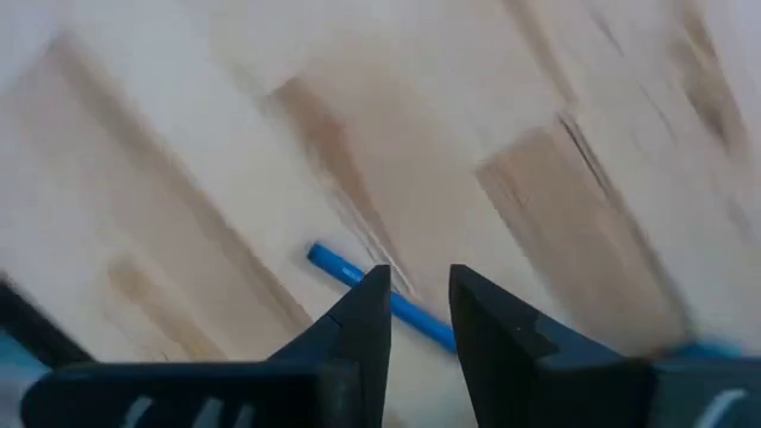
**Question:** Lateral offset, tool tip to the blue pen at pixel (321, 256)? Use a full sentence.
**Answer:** The lateral shift required before the jaws line up with the blue pen at pixel (321, 256) is 3.7 cm left.

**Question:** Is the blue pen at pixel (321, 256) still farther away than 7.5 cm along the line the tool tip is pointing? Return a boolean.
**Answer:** false

